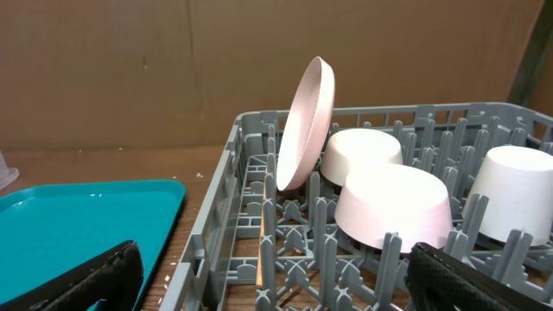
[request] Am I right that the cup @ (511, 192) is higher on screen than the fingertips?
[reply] yes
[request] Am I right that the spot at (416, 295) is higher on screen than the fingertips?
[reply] no
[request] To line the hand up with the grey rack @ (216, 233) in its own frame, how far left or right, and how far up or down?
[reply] 5.6 cm left / 10.8 cm down
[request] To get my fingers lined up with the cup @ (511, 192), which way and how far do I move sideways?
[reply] 23.1 cm right
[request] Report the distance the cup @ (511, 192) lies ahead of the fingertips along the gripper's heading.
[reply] ~16.1 cm
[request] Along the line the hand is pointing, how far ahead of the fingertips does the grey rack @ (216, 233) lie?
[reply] ~13.9 cm
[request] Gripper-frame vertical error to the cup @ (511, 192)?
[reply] 7.5 cm down
